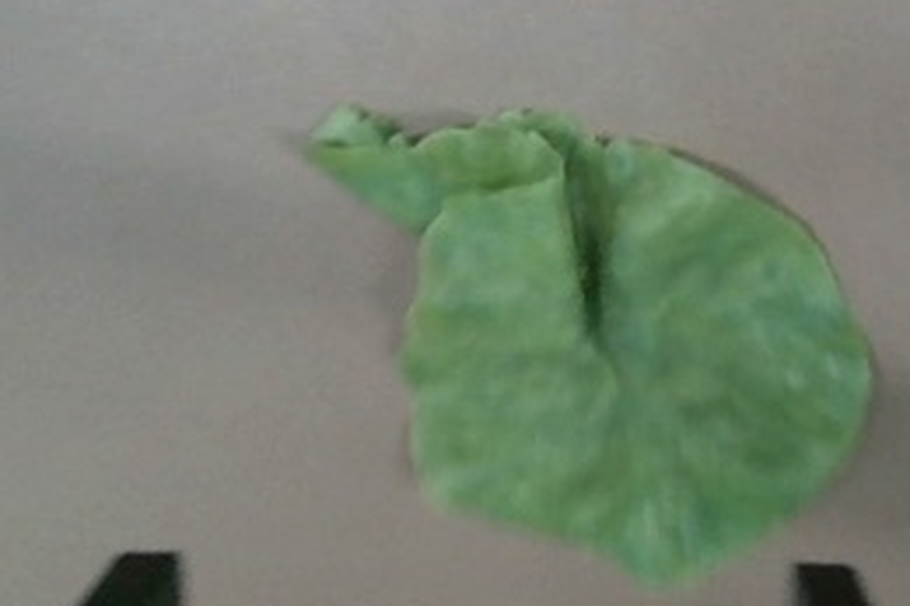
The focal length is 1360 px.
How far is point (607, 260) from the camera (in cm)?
32.6
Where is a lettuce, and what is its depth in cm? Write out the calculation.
Pixel: (628, 373)
Edges: (498, 520), (636, 141)
Size in the image = sqrt((636 - 498)^2 + (520 - 141)^2) = 403 px
True size ≈ 10.2 cm
Distance from the camera = focal length * true size / size in the image = 1360 * 10.2 / 403 = 34.4 cm
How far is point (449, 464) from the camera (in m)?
0.340
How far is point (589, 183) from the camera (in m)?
0.327
